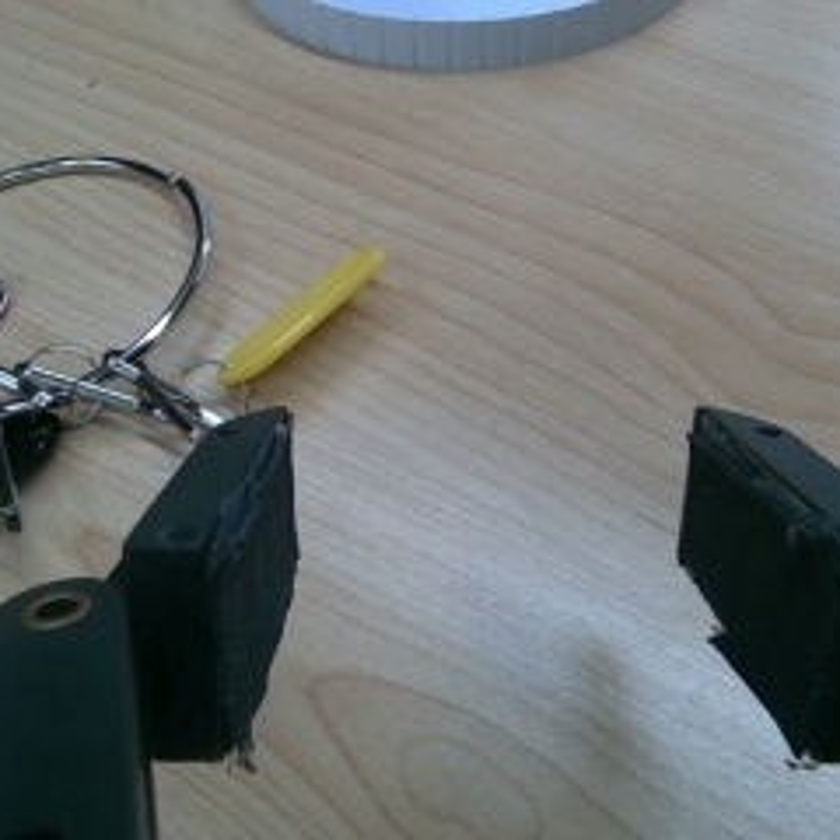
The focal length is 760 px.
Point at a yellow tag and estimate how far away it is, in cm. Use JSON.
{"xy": [330, 288], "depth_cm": 16.5}
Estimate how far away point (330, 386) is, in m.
0.168
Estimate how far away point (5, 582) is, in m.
0.146
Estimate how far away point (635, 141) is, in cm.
20.6
